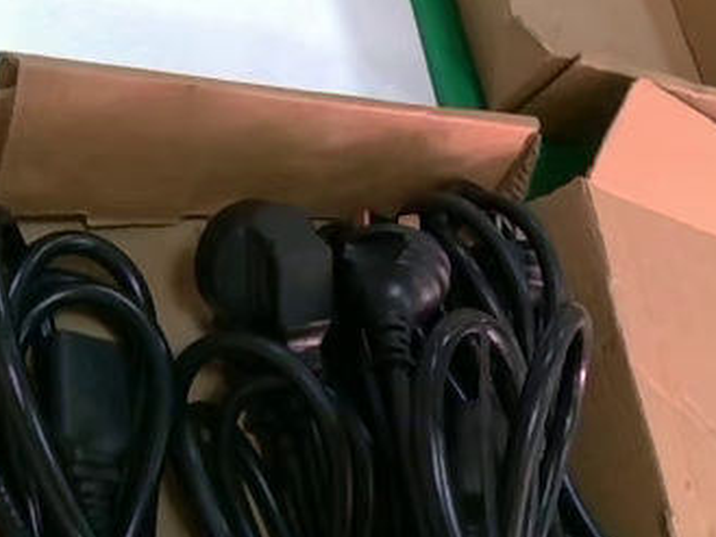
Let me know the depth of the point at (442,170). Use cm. 29.3 centimeters
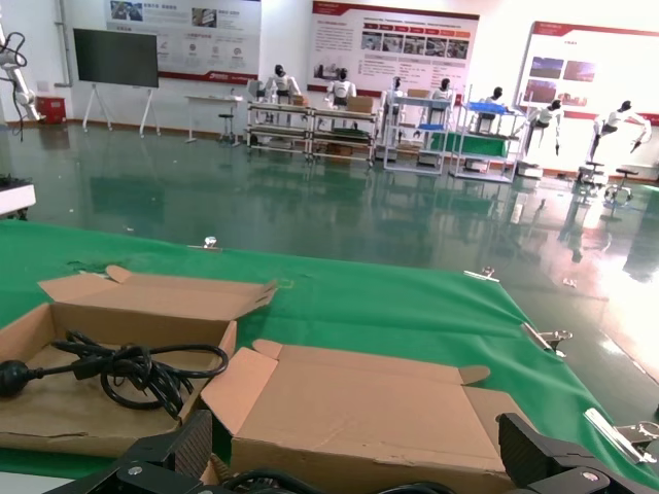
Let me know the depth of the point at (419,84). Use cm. 600.2 centimeters
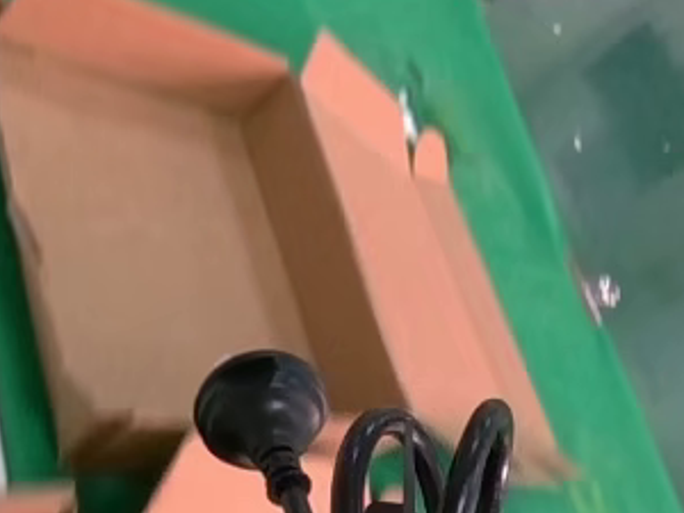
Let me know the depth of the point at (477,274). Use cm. 70.1 centimeters
